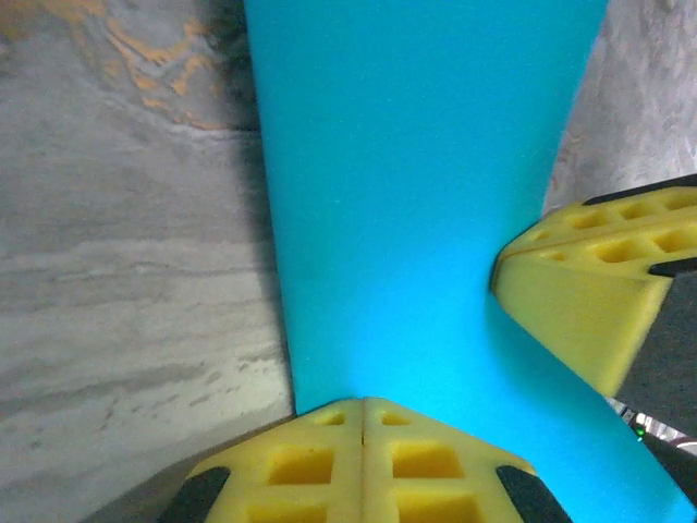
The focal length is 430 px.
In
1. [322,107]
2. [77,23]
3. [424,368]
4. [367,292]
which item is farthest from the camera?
[424,368]

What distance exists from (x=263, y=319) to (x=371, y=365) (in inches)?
1.27

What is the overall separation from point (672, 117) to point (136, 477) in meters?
0.257

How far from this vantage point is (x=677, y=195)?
0.398 ft

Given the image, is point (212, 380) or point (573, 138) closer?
point (212, 380)

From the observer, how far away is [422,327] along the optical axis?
0.340 feet

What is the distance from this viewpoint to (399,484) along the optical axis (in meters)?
0.059

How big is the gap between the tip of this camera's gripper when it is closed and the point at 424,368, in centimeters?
2.5

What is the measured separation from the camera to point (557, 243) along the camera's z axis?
11.6 centimetres

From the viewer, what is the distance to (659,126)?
196 mm

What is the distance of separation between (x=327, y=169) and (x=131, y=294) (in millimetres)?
34

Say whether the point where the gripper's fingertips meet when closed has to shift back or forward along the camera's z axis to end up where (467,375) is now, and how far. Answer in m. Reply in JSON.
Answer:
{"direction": "forward", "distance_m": 0.031}

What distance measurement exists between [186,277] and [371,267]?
0.120ft

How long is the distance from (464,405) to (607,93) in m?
0.114

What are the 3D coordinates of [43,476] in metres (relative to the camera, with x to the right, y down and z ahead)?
(-0.040, 0.028, 0.055)

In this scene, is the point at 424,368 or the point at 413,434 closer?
the point at 413,434

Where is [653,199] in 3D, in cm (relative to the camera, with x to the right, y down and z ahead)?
(8.7, -1.8, 12.3)

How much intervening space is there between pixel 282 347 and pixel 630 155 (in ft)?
0.574

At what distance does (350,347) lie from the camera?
8.7cm

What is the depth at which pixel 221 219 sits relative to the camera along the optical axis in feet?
0.203

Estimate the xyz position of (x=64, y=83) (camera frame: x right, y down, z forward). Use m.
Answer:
(-0.031, -0.019, 0.045)

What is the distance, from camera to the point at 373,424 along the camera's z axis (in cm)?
7.6

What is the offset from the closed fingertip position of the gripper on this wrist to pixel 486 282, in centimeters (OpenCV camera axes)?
(3.6, -2.9, 2.8)

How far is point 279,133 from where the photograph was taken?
2.43 inches

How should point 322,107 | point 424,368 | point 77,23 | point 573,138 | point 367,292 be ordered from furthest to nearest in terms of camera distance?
point 573,138, point 424,368, point 367,292, point 322,107, point 77,23

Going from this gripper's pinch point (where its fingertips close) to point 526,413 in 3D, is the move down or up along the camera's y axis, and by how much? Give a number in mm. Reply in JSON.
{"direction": "down", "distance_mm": 20}

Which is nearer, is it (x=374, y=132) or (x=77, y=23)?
(x=77, y=23)
